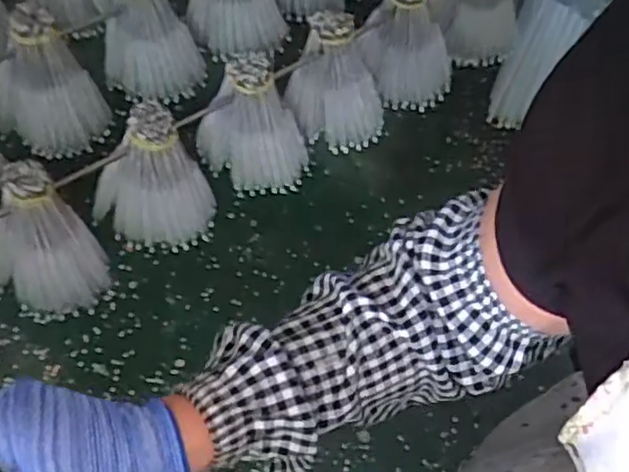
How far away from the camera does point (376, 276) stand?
17.42 inches

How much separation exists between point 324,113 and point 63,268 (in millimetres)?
279

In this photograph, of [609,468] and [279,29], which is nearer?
[609,468]

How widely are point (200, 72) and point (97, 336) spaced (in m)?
0.334

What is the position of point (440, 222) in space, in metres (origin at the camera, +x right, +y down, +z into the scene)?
(0.077, -0.008, 0.421)

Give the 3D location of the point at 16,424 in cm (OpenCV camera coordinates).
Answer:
(-14.3, 9.1, 32.4)

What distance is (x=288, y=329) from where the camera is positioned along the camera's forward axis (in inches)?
16.46

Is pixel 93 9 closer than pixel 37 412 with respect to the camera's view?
No

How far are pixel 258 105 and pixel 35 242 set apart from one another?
20.4 cm

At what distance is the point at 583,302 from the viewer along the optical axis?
26.0 cm

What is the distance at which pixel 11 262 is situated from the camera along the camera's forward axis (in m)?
0.492

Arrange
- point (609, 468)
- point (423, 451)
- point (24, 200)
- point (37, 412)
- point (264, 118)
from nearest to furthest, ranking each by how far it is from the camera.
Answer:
point (609, 468) < point (37, 412) < point (24, 200) < point (264, 118) < point (423, 451)

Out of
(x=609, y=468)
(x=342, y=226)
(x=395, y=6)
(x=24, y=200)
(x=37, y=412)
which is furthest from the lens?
(x=342, y=226)

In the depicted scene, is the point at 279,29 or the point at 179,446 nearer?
the point at 179,446

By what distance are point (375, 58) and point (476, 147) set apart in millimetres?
440

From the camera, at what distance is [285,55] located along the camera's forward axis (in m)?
0.722

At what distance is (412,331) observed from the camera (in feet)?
1.355

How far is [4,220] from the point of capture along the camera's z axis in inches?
18.83

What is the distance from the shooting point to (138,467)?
342mm

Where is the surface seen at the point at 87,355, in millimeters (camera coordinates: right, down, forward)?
(-263, 139, 791)

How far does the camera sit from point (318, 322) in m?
0.421

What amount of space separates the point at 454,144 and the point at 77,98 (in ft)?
2.038

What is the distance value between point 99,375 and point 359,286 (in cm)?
45.6
